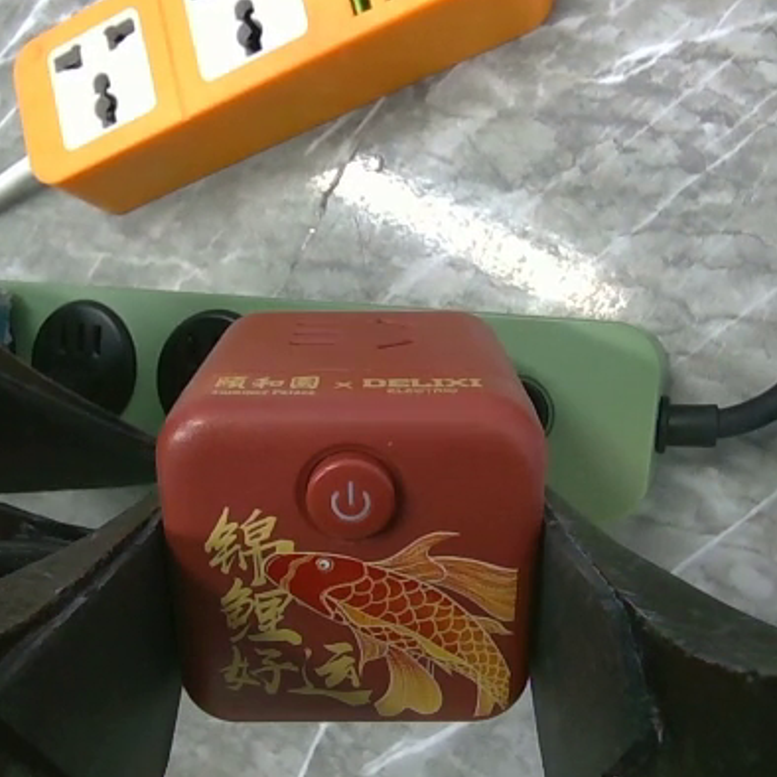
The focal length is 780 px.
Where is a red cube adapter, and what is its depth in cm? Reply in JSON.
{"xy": [352, 523], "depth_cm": 11.0}
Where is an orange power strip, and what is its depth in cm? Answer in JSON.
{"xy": [273, 40], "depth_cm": 21.1}
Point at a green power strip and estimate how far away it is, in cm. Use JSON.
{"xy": [594, 387], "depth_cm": 18.4}
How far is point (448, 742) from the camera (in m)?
0.210
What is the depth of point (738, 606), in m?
0.188
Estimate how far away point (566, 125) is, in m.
0.211
